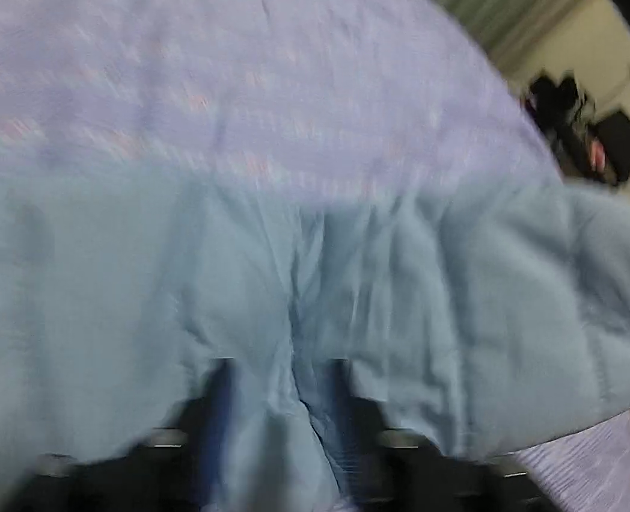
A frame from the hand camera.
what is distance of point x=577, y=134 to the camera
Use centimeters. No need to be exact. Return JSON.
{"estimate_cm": 170}
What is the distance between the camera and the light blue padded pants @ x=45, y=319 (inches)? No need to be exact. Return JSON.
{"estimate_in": 6}
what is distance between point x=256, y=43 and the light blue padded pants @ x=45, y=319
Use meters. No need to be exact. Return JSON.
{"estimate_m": 0.30}
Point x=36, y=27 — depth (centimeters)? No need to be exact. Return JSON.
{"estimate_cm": 21}
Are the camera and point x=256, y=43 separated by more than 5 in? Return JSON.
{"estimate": true}
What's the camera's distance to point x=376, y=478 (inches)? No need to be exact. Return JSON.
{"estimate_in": 3}
